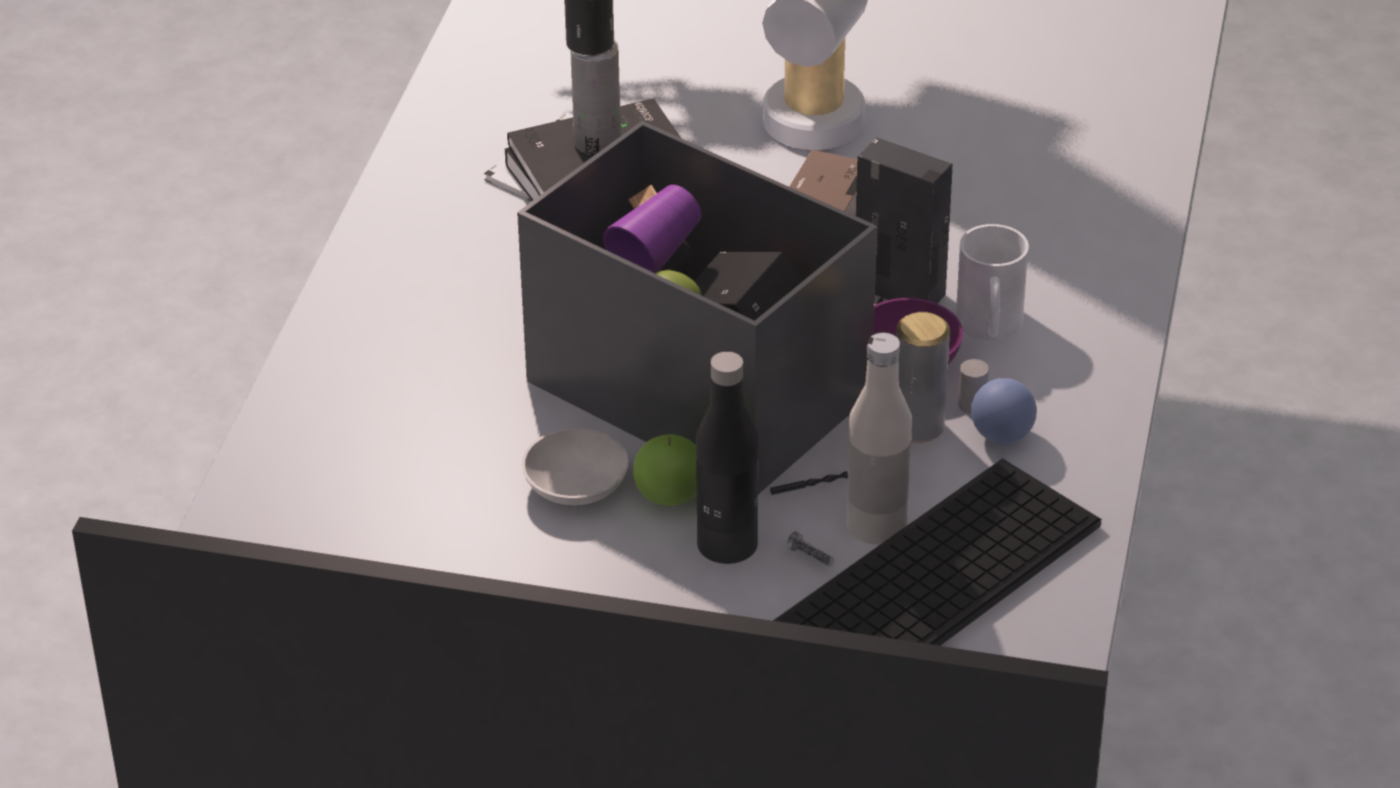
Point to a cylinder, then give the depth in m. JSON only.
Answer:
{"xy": [971, 382], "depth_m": 3.267}

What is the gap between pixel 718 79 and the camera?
3765mm

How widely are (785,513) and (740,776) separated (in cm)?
34.8

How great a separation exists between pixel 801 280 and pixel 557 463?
1.035ft

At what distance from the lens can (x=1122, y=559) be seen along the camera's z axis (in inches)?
122.99

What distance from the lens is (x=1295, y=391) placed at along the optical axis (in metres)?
4.676

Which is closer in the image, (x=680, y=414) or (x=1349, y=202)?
(x=680, y=414)

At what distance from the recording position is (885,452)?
306.6 centimetres

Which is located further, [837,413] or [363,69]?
[363,69]

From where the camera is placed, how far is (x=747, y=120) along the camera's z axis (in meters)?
3.700

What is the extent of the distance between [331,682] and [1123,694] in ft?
5.033

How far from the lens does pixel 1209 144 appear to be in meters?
5.153

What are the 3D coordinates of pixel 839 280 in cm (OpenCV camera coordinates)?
(13.8, -11.2, 315.8)

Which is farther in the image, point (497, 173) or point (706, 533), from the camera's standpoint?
point (497, 173)

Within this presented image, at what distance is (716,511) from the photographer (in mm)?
3082

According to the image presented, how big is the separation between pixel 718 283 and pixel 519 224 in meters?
0.208

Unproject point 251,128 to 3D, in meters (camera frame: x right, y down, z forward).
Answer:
(-0.731, -0.433, 5.209)

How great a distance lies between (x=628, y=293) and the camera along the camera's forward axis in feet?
10.350
